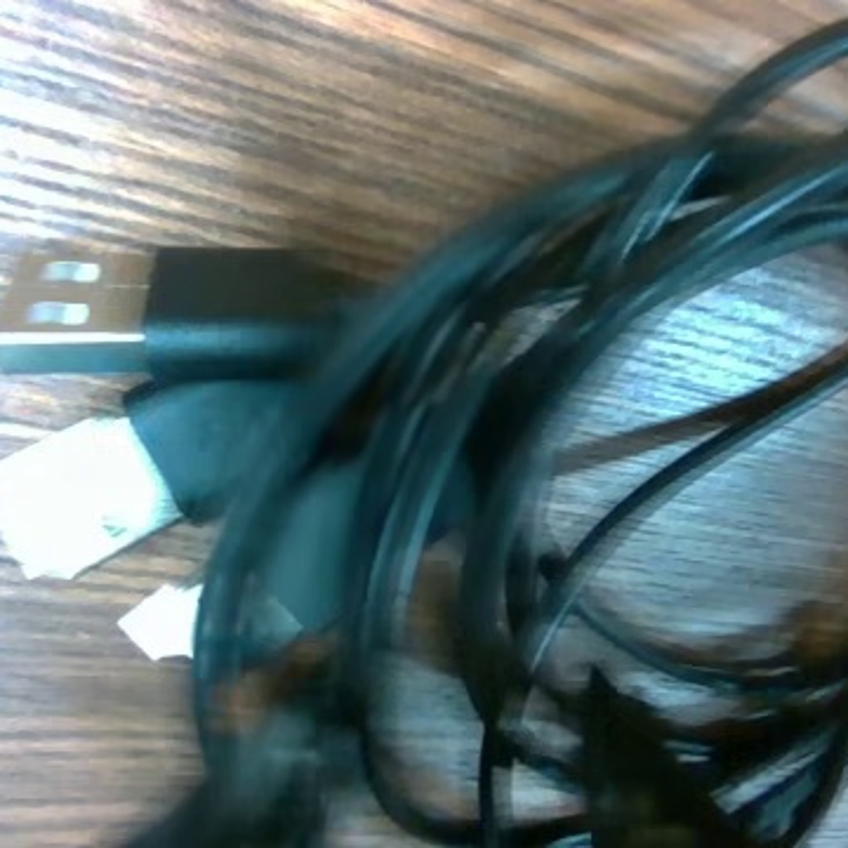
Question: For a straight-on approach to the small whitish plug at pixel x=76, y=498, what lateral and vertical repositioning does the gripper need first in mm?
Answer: Left 41 mm; up 30 mm.

